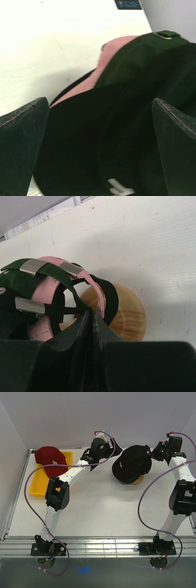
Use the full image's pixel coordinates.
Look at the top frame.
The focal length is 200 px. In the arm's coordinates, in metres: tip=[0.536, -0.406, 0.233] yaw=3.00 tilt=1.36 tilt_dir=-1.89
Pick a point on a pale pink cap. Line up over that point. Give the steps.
Pale pink cap: at (107, 51)
Going straight down, the gripper lands at: (14, 135)
Error right in the picture ≈ 0.053 m
Error up in the picture ≈ 0.091 m
Picture right, in the arm's axes = (cos(yaw), sin(yaw)) = (cos(3.00), sin(3.00)) = (-0.990, 0.141)
Picture up, in the arm's axes = (-sin(yaw), cos(yaw)) = (-0.141, -0.990)
Move = error right × picture right + error up × picture up = 0.053 × (-0.990, 0.141) + 0.091 × (-0.141, -0.990) = (-0.065, -0.083) m
Goal = tip + move = (0.536, -0.406) + (-0.065, -0.083) = (0.471, -0.489) m
Distance to move = √((-0.065)² + (-0.083)²) = 0.105 m
Already lined up (within 0.02 m)? 0.105 ≥ 0.02, so no
